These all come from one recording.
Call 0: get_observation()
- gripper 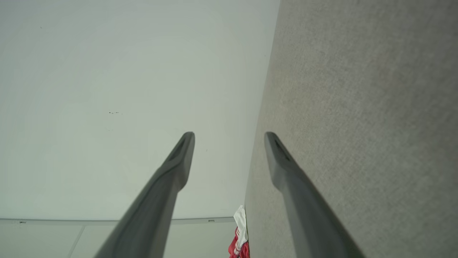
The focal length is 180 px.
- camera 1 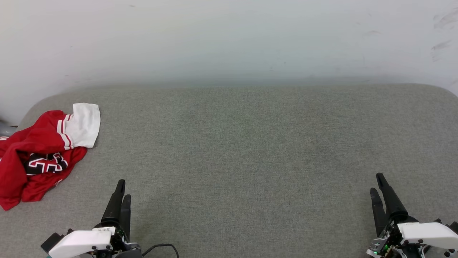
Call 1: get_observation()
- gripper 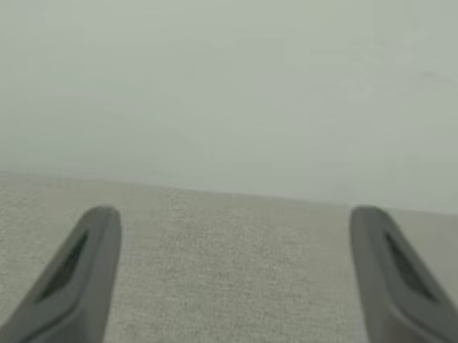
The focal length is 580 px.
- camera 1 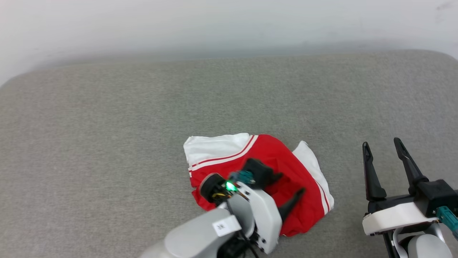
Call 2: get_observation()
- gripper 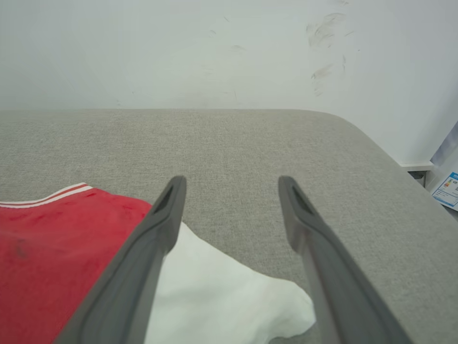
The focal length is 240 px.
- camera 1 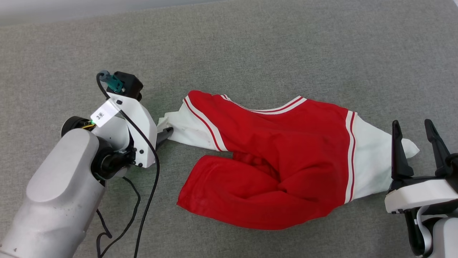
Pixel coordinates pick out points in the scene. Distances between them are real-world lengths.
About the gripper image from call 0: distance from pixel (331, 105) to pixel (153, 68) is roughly 21.6 inches
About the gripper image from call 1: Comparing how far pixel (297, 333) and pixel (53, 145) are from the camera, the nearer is pixel (297, 333).
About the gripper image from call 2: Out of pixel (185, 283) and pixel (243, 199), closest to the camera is pixel (185, 283).
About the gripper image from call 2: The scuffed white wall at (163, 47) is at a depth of 18.4 inches.
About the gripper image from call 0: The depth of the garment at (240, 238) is 23.2 inches.
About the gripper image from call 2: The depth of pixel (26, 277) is 5.7 inches.
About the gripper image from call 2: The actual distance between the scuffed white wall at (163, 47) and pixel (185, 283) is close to 18.2 inches.
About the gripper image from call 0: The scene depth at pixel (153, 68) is 22.1 inches.
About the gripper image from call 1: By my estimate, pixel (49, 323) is 3.1 inches from the camera.
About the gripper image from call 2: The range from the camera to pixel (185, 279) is 6.5 inches.
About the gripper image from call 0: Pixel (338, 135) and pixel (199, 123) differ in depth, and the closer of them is pixel (338, 135).
